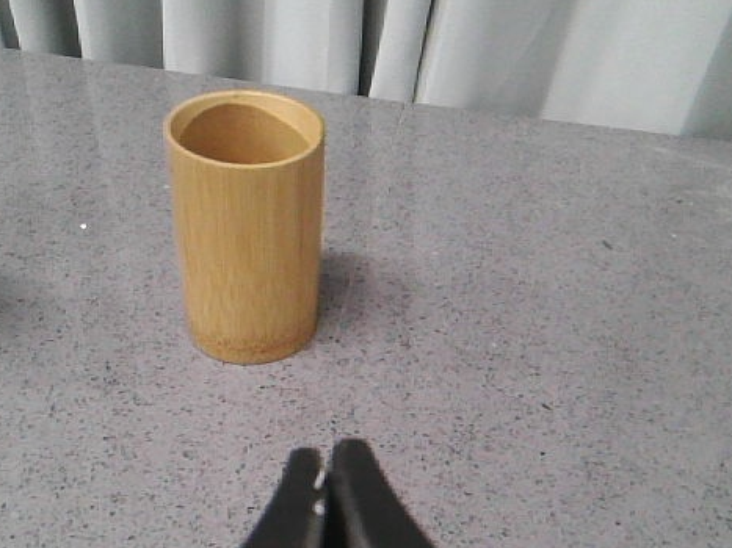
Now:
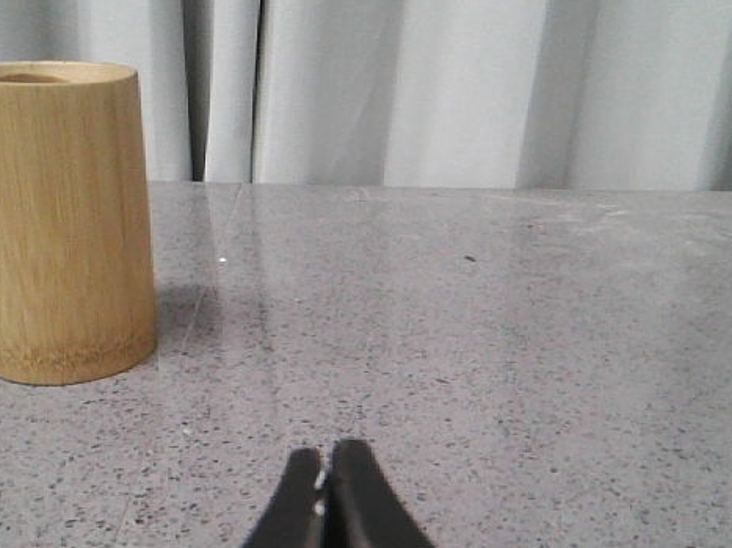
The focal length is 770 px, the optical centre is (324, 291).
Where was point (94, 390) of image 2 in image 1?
[267, 374]
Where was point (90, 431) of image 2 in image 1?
[264, 419]
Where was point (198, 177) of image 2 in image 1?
[364, 89]
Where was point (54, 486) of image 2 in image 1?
[239, 471]
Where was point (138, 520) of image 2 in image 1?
hidden
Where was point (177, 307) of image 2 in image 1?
[335, 282]
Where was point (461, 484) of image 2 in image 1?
[539, 525]
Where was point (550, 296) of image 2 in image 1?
[672, 309]
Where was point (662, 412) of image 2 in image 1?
[731, 474]
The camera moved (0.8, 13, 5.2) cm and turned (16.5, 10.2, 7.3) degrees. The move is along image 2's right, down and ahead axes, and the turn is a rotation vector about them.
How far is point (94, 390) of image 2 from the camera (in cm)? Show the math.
In image 1: (267, 374)
Lens distortion: small
Corrected for the turn = (267, 374) rotated by (-16.5, -10.2, -7.3) degrees = (143, 636)
Parallax in y = 636 - 390 = 246 px
Pixels from centre = 636 - 291 = 345 px
Depth = (focal length * move down - pixels from centre * move ahead) / parallax = (770 * 13 - 345 * 5.2) / 246 = (10010 - 1794) / 246 = 8216 / 246 = 33.4 cm
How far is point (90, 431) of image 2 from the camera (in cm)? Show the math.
In image 1: (264, 419)
Lens distortion: small
Corrected for the turn = (264, 419) rotated by (-16.5, -10.2, -7.3) degrees = (143, 691)
Parallax in y = 691 - 431 = 260 px
Pixels from centre = 691 - 291 = 400 px
Depth = (focal length * move down - pixels from centre * move ahead) / parallax = (770 * 13 - 400 * 5.2) / 260 = (10010 - 2080) / 260 = 7930 / 260 = 30.5 cm
